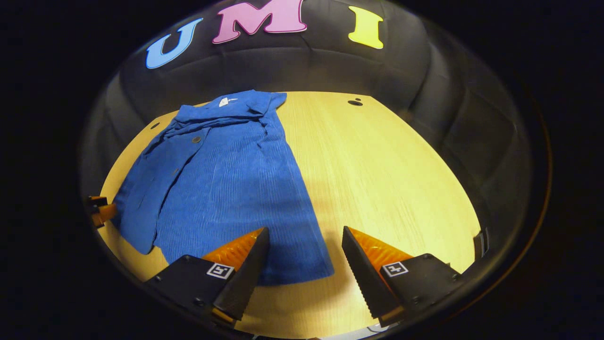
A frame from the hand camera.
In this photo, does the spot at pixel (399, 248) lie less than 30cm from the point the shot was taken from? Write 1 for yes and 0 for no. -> 1
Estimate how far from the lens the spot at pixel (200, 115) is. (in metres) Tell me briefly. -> The spot at pixel (200, 115) appears at a camera distance of 0.298m.
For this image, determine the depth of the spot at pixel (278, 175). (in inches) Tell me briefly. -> The range from the camera to the spot at pixel (278, 175) is 8.2in.
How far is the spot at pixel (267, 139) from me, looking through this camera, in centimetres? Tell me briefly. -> The range from the camera to the spot at pixel (267, 139) is 25.7cm.
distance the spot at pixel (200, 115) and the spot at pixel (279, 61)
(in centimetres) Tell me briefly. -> As the crow flies, the spot at pixel (200, 115) to the spot at pixel (279, 61) is 37.3cm.
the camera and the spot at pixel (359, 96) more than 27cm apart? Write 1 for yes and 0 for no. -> 1
